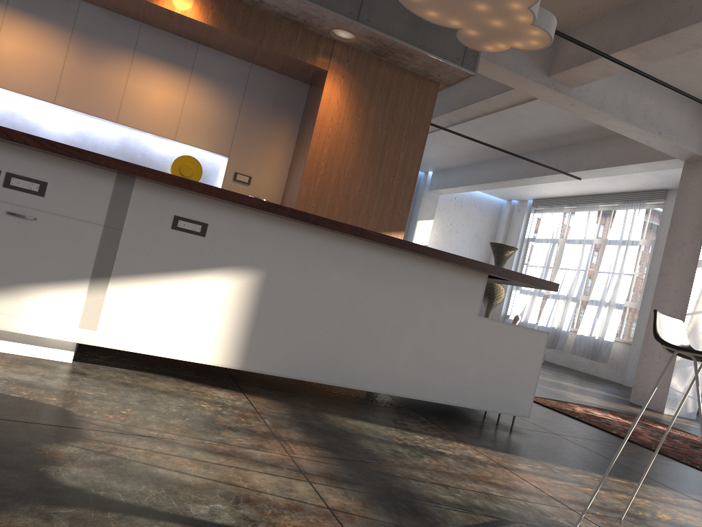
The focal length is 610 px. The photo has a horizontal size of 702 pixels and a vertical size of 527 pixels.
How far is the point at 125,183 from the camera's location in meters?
2.82

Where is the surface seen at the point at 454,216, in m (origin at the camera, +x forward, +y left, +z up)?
(16.52, -2.12, 1.64)

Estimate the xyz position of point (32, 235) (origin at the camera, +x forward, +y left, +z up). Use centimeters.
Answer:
(269, 152, 18)

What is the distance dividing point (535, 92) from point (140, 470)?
6.54 metres

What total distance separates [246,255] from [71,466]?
154cm

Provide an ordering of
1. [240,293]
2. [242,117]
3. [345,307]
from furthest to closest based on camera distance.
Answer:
[242,117] → [345,307] → [240,293]

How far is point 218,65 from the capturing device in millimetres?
5484

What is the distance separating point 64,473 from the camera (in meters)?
1.60

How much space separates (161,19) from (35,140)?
295 cm

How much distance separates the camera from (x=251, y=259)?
10.1 ft

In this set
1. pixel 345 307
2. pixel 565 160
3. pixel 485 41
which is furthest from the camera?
pixel 565 160

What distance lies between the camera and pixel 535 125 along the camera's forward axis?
1013 centimetres

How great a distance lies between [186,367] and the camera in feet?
11.1

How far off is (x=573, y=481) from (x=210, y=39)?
4.51 meters

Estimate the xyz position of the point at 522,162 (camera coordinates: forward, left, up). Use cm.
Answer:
(1201, -288, 226)

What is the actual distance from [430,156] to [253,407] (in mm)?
11772

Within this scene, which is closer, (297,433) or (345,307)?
(297,433)

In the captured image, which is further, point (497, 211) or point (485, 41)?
point (497, 211)

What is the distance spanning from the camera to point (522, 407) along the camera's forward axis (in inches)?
149

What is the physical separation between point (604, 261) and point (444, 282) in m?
10.7

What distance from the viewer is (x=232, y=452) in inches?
82.7

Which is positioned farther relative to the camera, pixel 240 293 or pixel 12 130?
pixel 240 293

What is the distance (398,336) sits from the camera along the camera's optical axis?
3420mm
